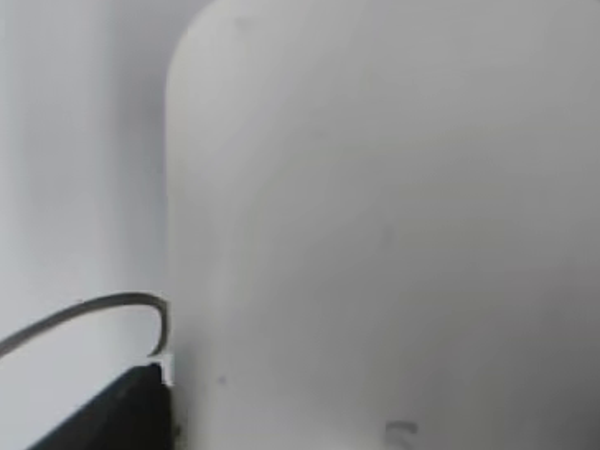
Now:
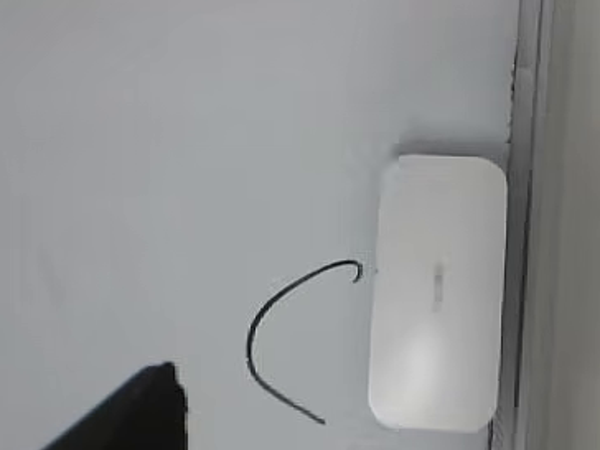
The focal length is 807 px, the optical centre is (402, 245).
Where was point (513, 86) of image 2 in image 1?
out of view
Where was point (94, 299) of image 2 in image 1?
out of view
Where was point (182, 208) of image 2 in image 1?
out of view
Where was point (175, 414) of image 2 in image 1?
on the gripper
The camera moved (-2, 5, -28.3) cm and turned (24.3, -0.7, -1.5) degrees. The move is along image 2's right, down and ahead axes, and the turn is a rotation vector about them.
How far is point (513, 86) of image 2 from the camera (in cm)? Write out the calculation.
In image 1: out of view, so can't triangulate
Depth by eye: about 41.5 cm
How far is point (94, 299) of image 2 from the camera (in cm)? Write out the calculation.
In image 1: out of view, so can't triangulate
Depth by eye: about 41.8 cm
